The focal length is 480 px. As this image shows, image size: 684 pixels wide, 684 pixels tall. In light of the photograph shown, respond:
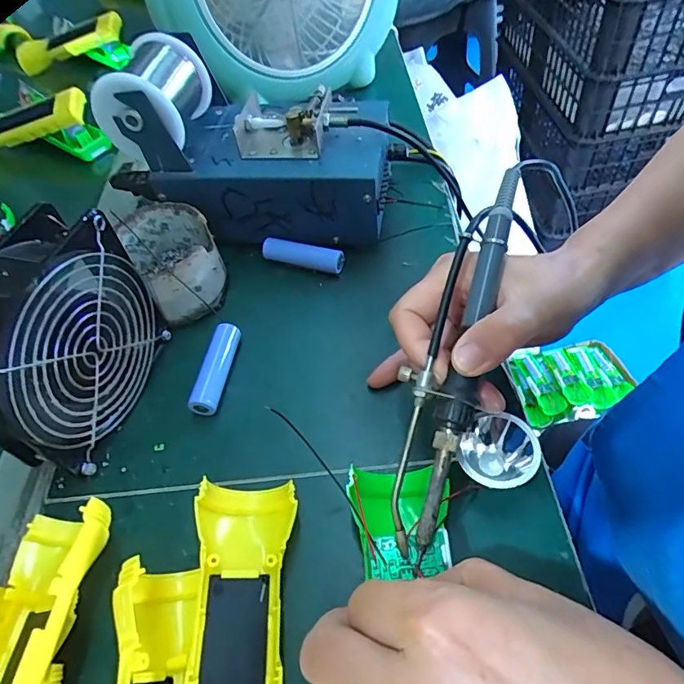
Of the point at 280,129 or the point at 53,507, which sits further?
the point at 280,129

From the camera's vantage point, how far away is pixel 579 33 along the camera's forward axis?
0.981 m

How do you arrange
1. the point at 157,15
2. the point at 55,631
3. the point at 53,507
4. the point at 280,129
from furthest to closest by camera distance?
the point at 157,15 > the point at 280,129 > the point at 53,507 > the point at 55,631

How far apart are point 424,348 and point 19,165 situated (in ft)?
1.971

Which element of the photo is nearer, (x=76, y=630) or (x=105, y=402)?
(x=76, y=630)

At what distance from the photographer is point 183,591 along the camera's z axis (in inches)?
9.93

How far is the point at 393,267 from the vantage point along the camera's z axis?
38.9 cm

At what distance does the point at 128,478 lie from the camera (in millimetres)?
298

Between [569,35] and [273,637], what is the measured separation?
3.995 feet

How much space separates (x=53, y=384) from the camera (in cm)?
25.8

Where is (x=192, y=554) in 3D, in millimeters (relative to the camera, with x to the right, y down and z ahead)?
(-83, 118, 268)

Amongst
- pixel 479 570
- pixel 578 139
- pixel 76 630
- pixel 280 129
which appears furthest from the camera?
pixel 578 139

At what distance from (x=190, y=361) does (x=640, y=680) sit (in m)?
0.301

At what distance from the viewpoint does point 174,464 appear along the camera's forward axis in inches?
11.85

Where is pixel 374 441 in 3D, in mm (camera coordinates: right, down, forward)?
(20, 61, 300)

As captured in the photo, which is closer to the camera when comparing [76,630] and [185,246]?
[76,630]

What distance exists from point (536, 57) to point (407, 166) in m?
1.021

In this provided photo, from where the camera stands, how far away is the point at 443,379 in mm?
243

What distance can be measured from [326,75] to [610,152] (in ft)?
2.664

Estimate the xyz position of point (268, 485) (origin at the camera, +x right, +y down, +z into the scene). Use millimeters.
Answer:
(-43, 85, 286)

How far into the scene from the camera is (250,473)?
292 millimetres

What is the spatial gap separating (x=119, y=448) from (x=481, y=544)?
0.227m

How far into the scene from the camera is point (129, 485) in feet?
0.969
